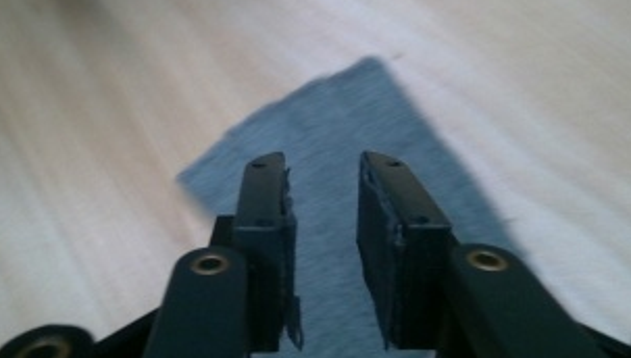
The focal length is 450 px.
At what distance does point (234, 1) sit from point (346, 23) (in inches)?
2.11

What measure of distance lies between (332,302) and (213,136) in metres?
0.080

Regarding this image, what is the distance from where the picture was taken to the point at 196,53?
195 mm

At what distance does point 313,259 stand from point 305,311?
0.057 feet

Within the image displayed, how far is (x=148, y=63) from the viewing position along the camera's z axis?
19.4 cm

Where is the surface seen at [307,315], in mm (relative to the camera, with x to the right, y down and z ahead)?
(-3, 45, 152)

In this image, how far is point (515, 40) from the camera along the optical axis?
0.623ft

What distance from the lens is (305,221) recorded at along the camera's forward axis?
0.163 metres

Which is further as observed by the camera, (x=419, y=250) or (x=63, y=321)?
(x=63, y=321)

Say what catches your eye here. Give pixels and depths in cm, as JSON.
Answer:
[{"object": "glove", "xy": [334, 211], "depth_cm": 16.4}]

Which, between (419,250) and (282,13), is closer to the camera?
(419,250)

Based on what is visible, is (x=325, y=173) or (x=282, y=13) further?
(x=282, y=13)

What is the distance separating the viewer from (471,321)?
62 mm

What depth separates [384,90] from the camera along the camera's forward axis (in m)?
0.179

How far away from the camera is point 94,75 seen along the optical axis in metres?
0.193

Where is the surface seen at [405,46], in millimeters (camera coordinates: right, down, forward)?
(37, -56, 191)

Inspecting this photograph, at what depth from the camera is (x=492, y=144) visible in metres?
0.175

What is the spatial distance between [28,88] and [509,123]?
205 millimetres
